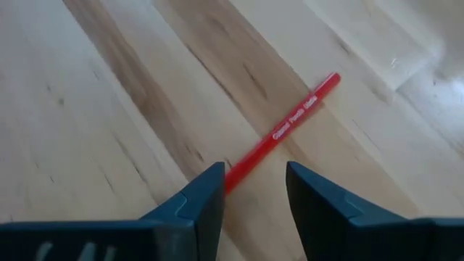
The arm's lateral step to align the jaws with the red pencil near (290, 126) is 0.019 m right.
From the lens, the red pencil near (290, 126) is about 0.130 m away.
Relative to where the jaws point in the wrist view, the red pencil near (290, 126) is 0.012 m up.
